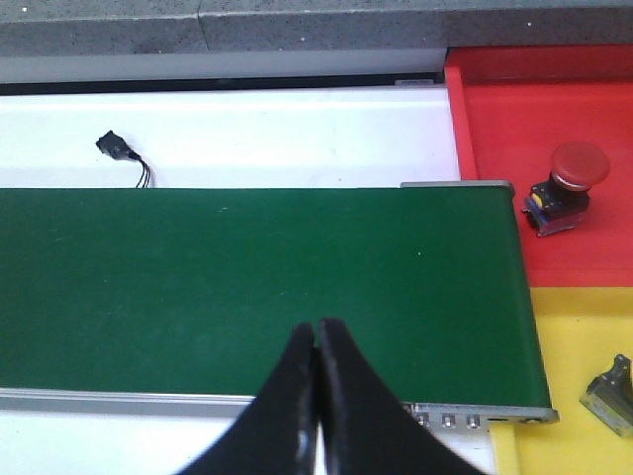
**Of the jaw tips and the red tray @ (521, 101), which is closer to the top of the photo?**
the red tray @ (521, 101)

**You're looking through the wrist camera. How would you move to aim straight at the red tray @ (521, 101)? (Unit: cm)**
right 19.5 centimeters / up 2.1 centimeters

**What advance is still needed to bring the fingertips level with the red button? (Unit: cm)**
22.5 centimeters

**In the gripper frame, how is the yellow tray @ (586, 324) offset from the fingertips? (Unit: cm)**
right 19.1 centimeters / down 11.5 centimeters / forward 19.8 centimeters

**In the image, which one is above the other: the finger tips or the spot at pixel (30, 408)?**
the finger tips

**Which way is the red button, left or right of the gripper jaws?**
right

